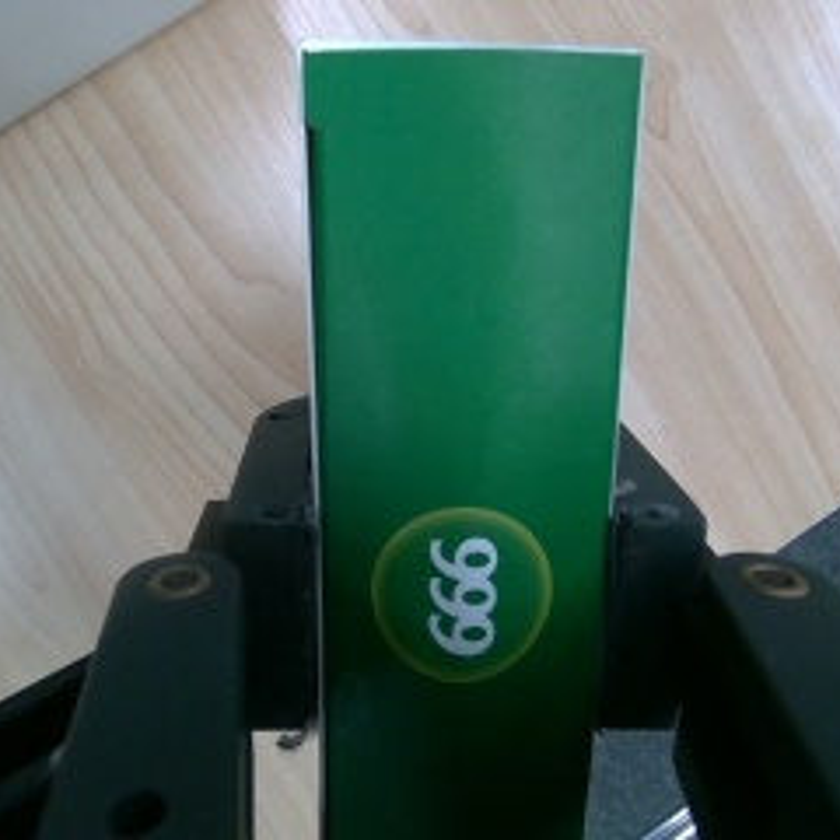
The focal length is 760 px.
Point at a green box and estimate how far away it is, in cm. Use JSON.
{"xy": [470, 138], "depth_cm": 6.9}
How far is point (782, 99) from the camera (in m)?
0.30
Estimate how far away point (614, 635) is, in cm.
8.1
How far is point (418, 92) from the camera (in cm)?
6.8
